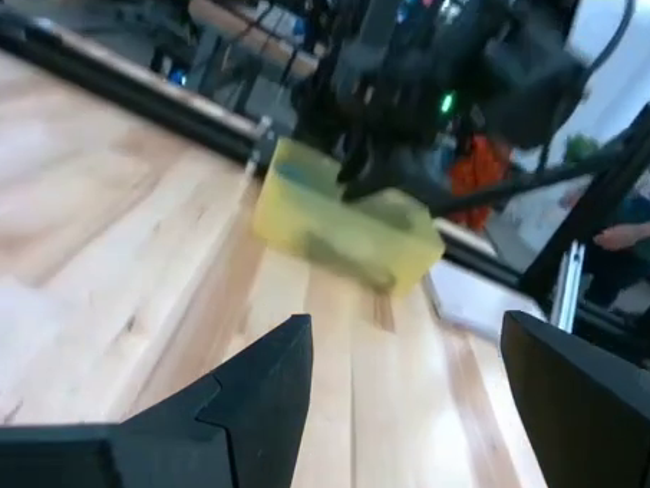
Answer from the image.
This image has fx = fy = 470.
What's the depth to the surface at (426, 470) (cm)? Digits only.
28.3
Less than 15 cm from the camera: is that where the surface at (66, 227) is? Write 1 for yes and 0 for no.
0
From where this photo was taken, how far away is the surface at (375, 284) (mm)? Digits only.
465
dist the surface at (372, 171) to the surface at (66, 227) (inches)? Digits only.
9.5
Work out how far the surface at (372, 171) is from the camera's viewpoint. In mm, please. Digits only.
417
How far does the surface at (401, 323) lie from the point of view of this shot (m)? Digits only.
0.423
